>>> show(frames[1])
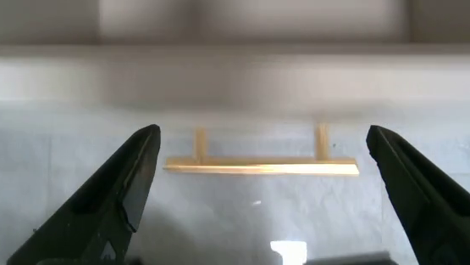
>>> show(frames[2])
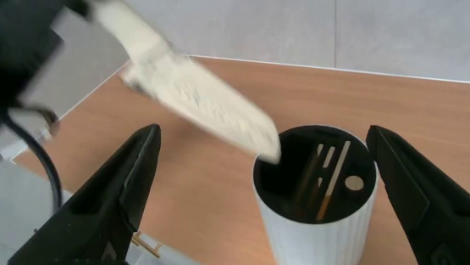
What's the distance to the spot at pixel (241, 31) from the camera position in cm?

Close to 82.9 centimetres.

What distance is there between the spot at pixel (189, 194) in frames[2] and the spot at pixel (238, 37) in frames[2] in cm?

About 50.2 centimetres.

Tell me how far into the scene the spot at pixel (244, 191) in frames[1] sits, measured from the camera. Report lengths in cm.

The depth is 30.4 centimetres.

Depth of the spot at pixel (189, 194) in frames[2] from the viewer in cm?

Looks like 62.0 centimetres.

